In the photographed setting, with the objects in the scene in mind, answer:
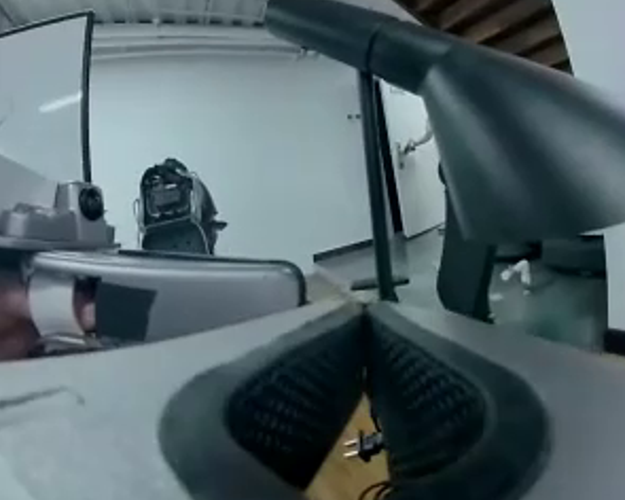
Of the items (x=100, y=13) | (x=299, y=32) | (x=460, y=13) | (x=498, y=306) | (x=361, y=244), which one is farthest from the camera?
(x=361, y=244)

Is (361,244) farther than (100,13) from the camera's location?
Yes

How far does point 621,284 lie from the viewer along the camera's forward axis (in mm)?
816

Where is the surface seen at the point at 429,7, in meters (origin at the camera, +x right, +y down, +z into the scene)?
(0.903, -1.892, 1.927)

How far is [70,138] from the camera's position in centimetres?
82.0

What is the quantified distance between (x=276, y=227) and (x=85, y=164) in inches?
98.06

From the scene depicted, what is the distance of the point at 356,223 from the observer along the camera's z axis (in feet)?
11.853

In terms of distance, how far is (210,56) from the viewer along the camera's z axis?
2.798 meters

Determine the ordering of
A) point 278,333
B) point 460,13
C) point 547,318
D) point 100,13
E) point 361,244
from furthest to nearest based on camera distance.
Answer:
1. point 361,244
2. point 100,13
3. point 460,13
4. point 547,318
5. point 278,333

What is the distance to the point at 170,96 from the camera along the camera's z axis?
2.759 metres

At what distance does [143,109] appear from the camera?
269.9 centimetres

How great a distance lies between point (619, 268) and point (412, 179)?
9.171 feet

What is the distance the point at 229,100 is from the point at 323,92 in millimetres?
1035

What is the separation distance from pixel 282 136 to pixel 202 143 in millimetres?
812

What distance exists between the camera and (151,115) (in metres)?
2.735

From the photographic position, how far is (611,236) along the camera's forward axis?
0.800 m

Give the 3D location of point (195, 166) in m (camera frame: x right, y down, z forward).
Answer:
(-1.124, -0.743, 2.954)

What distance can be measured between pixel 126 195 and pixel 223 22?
197.9 cm

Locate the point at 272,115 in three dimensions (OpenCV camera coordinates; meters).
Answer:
(-0.449, -1.354, 3.111)

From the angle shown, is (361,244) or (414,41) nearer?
(414,41)

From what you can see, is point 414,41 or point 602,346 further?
point 602,346

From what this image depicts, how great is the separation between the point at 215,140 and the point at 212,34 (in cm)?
101.0

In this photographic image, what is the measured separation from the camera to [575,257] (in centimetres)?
143.5
